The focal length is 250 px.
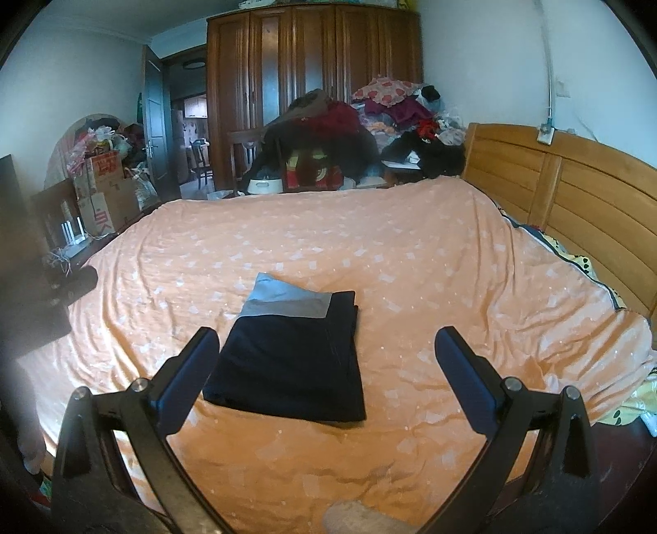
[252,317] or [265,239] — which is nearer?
[252,317]

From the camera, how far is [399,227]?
90.7 cm

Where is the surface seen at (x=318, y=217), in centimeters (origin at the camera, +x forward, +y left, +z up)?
(106.7, 2.6, 19.1)

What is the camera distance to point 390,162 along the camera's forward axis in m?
1.396

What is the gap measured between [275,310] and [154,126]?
2.666 m

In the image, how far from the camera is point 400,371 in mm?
404

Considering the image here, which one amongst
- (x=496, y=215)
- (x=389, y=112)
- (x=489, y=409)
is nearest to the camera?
(x=489, y=409)

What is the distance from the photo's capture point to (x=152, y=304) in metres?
0.553

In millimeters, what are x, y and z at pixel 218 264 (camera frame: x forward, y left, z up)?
(741, 331, -7)

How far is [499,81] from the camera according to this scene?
2.766ft

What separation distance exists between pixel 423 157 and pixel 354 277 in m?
1.076

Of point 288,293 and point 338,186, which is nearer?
point 288,293

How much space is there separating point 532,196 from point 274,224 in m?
1.110

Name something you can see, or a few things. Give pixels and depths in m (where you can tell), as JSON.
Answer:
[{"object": "wooden headboard", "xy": [575, 185]}, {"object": "tall wardrobe", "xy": [312, 62], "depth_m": 1.661}, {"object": "small folded garment", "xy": [288, 357], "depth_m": 0.414}, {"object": "orange bedspread", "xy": [411, 267], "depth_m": 0.676}]

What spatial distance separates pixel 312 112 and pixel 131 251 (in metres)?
1.375

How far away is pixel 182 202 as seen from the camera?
1.365 m

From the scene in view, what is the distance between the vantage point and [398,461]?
0.855ft

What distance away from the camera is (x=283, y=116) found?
1599mm
